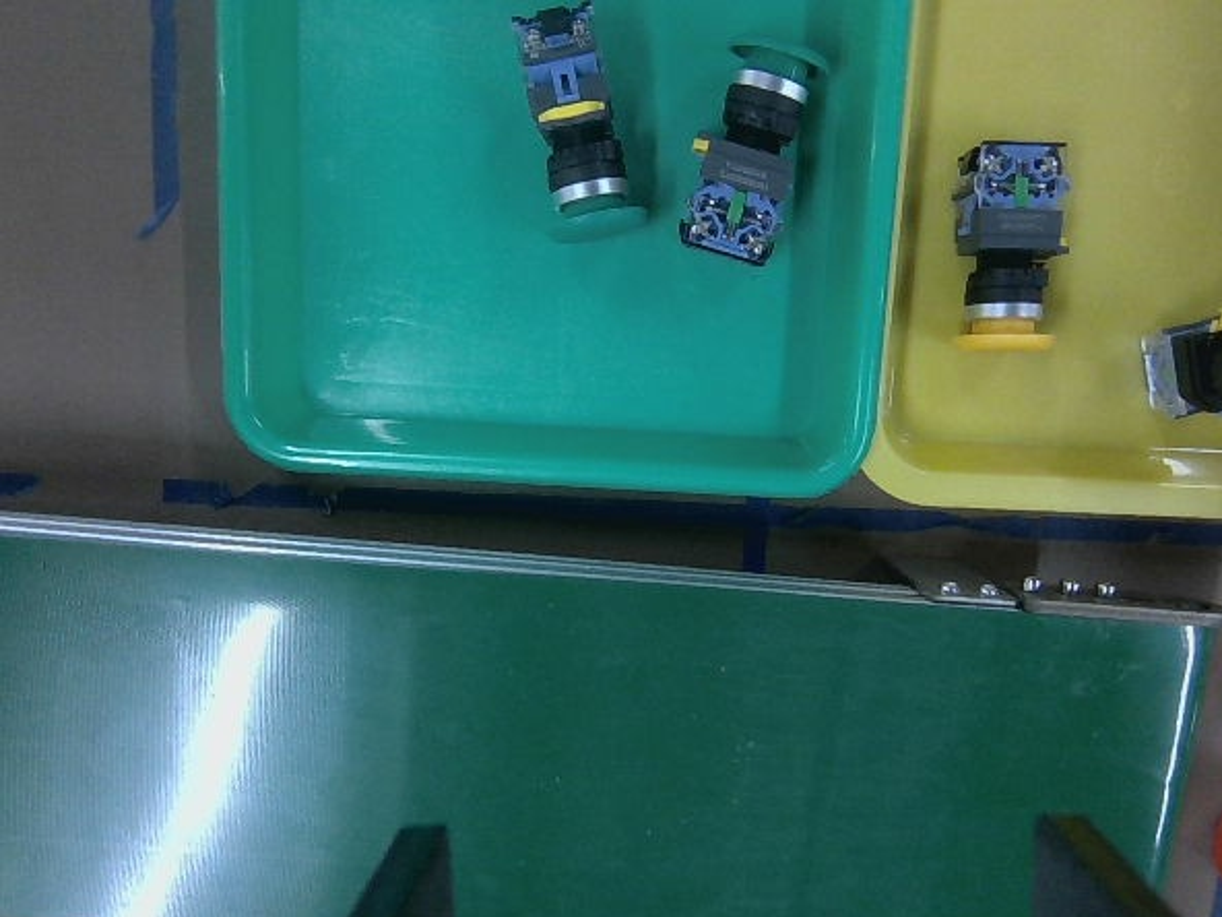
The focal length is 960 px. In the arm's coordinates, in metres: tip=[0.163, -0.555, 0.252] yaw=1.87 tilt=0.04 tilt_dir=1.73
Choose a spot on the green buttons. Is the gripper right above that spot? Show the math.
Green buttons: at (568, 124)
Going straight down, the gripper lands at: (681, 599)
Error right in the picture ≈ -0.036 m
Error up in the picture ≈ 0.168 m
Picture right, in the arm's axes = (cos(yaw), sin(yaw)) = (cos(1.87), sin(1.87)) = (-0.295, 0.956)
Picture up, in the arm's axes = (-sin(yaw), cos(yaw)) = (-0.956, -0.295)
Move = error right × picture right + error up × picture up = -0.036 × (-0.295, 0.956) + 0.168 × (-0.956, -0.295) = (-0.150, -0.084) m
New position = tip + move = (0.163, -0.555) + (-0.150, -0.084) = (0.013, -0.639) m
Length of the move = √((-0.150)² + (-0.084)²) = 0.172 m
Lined up (within 0.02 m)? 0.172 ≥ 0.02, so no
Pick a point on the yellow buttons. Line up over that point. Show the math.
Yellow buttons: at (1008, 230)
Going straight down, the gripper lands at: (681, 599)
Error right in the picture ≈ 0.128 m
Error up in the picture ≈ 0.131 m
Picture right, in the arm's axes = (cos(yaw), sin(yaw)) = (cos(1.87), sin(1.87)) = (-0.295, 0.956)
Picture up, in the arm's axes = (-sin(yaw), cos(yaw)) = (-0.956, -0.295)
Move = error right × picture right + error up × picture up = 0.128 × (-0.295, 0.956) + 0.131 × (-0.956, -0.295) = (-0.163, 0.084) m
New position = tip + move = (0.163, -0.555) + (-0.163, 0.084) = (0.000, -0.471) m
Length of the move = √((-0.163)² + 0.084²) = 0.183 m
Lined up before the move (within 0.02 m)? 0.183 ≥ 0.02, so no
